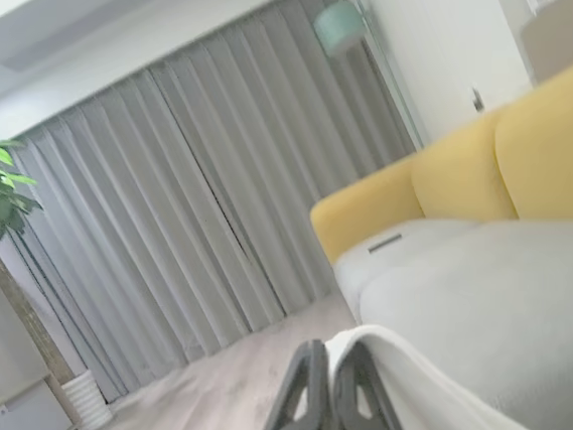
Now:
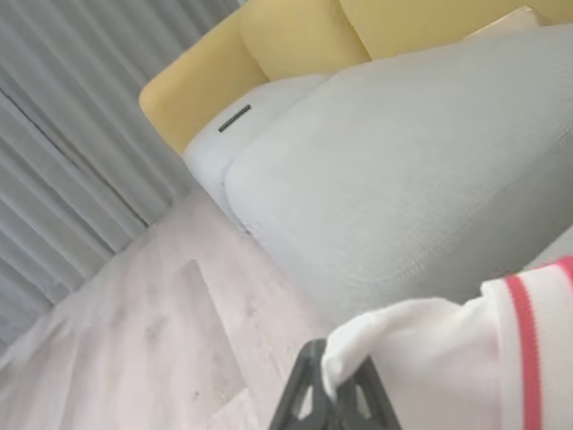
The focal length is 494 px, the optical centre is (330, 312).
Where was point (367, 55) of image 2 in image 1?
[515, 214]
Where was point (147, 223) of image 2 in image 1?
[286, 312]
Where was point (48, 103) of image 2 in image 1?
[239, 199]
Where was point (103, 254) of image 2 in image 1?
[242, 330]
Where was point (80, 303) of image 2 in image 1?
[210, 367]
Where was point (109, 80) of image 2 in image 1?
[292, 191]
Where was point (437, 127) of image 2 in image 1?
[552, 290]
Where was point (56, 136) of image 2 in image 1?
[237, 225]
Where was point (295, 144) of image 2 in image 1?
[429, 277]
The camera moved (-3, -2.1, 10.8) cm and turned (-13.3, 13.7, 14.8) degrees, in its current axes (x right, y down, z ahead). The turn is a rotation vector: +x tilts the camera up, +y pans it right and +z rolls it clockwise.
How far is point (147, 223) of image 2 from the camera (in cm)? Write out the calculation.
In image 1: (286, 312)
Lens distortion: small
Corrected for the turn = (286, 312) rotated by (13.3, -13.7, -14.8) degrees = (146, 221)
Disparity in y = 221 − 223 = -2 px, too small to triangulate
Estimated depth ≈ 345.4 cm
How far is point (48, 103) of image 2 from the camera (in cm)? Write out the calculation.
In image 1: (239, 199)
Lens distortion: small
Corrected for the turn = (239, 199) rotated by (13.3, -13.7, -14.8) degrees = (48, 103)
Disparity in x = 48 − 48 = 0 px, too small to triangulate
Estimated depth ≈ 299.9 cm
